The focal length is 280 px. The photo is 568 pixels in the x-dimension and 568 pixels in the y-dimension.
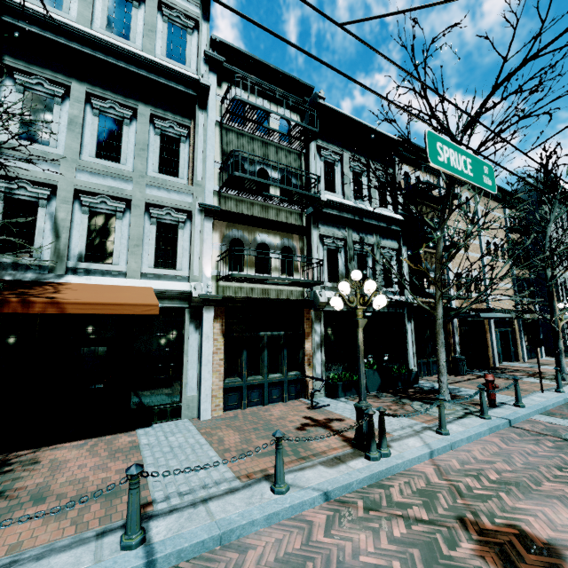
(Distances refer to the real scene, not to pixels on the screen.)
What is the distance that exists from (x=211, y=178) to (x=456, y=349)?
14.4 meters

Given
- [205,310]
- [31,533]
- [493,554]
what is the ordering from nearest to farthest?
[493,554]
[31,533]
[205,310]

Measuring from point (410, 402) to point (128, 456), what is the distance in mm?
8070

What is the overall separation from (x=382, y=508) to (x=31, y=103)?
1165 cm

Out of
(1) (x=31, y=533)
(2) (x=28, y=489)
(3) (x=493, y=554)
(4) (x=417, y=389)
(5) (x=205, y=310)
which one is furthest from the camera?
(4) (x=417, y=389)

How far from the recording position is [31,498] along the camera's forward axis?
14.0 feet

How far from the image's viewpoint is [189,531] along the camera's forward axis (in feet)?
11.4

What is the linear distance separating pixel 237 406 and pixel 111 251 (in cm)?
565

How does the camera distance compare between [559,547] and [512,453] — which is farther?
[512,453]

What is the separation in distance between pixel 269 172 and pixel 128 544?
33.5ft

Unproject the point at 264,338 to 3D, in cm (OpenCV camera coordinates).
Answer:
(-66, 179, 933)

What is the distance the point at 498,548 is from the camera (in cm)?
337

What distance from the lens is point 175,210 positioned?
28.0ft

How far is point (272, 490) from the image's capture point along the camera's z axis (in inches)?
169

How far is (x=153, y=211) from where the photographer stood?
808cm

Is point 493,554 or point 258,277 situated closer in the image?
point 493,554

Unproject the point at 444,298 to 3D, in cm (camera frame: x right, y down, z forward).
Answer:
(783, 72, 1388)

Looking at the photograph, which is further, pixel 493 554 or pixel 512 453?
pixel 512 453

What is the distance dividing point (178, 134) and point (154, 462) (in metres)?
9.06

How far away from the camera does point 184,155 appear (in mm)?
9180

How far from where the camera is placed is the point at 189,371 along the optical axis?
8.02m

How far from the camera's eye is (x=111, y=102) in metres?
8.18

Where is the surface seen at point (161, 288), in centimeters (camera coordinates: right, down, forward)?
(-330, 13, 763)
